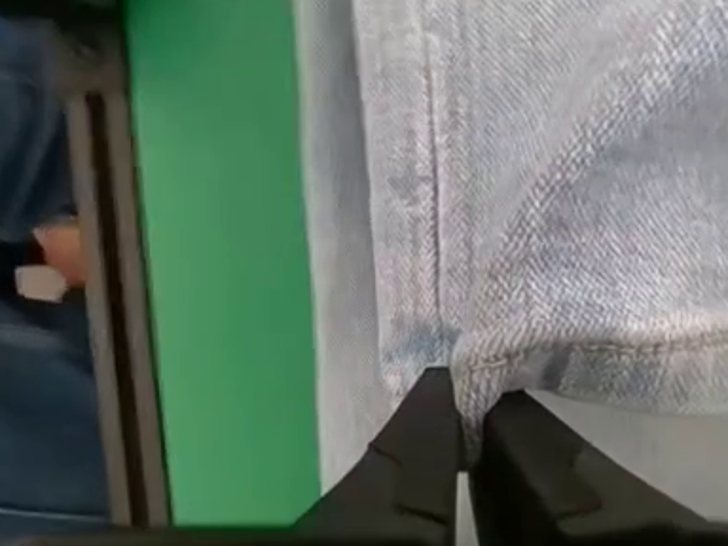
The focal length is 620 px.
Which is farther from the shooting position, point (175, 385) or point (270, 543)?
point (175, 385)

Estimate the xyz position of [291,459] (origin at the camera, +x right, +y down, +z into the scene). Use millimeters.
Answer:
(-22, 57, 185)

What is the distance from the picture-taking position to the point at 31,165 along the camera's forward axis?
41.8 cm

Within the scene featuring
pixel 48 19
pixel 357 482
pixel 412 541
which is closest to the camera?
pixel 412 541

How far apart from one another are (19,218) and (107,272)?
29.2 cm

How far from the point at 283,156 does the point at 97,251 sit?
2.56 inches

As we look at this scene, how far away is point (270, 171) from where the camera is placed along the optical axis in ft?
0.585

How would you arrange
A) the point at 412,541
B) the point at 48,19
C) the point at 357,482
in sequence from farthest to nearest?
the point at 48,19, the point at 357,482, the point at 412,541

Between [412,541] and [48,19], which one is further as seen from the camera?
[48,19]

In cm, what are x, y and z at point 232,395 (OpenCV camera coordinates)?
(-4.0, 3.7, 18.7)

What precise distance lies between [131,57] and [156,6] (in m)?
0.016

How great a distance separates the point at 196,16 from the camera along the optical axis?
17.9 centimetres

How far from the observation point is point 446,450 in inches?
2.75

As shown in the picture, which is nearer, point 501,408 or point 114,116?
point 501,408

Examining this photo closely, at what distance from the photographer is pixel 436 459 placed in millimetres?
68

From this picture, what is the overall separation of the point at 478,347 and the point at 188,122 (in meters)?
0.119

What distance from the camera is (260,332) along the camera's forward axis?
0.184m

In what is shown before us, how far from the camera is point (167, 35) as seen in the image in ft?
0.594

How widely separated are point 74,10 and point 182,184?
52 millimetres

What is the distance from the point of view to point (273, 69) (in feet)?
0.575

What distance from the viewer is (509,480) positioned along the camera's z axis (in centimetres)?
7.5

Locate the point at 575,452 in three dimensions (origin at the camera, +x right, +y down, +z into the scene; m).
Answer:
(0.024, 0.021, 0.068)

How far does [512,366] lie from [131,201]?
0.434 ft
